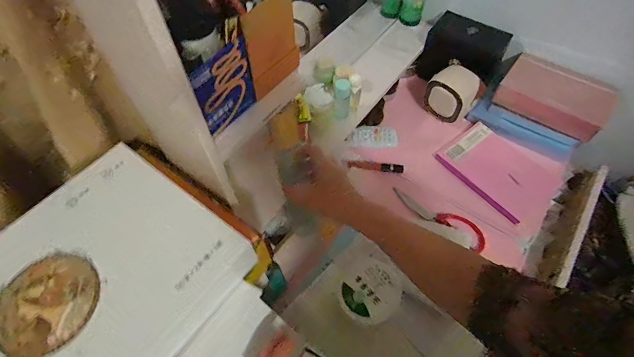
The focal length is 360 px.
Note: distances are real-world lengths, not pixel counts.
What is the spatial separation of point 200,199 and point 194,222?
0.065m

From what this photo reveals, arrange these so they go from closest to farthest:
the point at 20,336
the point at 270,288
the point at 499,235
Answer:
the point at 20,336, the point at 270,288, the point at 499,235

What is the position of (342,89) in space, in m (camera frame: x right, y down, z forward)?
(0.045, -0.157, 0.630)

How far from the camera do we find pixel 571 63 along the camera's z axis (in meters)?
0.704

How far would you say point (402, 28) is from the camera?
2.740ft

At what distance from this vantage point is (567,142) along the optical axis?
0.698 metres

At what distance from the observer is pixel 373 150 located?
28.53 inches

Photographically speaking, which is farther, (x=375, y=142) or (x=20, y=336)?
(x=375, y=142)

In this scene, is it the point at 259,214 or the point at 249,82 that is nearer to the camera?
the point at 249,82

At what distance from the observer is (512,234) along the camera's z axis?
63.6 cm

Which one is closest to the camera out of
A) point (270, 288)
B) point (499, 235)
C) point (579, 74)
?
point (270, 288)

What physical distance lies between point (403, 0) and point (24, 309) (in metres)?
0.834

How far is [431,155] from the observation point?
28.75 inches

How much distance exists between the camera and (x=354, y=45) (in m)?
0.761

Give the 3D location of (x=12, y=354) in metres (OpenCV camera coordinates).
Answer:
(-0.242, 0.140, 0.283)

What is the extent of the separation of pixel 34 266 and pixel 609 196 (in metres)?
1.025

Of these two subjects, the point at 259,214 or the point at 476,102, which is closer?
the point at 259,214

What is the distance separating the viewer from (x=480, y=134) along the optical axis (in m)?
0.760

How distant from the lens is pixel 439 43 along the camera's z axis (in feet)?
2.623

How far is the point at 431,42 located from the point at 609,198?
1.730 ft

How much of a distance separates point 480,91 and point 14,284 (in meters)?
0.795

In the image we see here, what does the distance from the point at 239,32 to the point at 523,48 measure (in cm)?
66.1

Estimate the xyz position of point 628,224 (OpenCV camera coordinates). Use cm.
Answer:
(66.3, 9.7, 75.6)
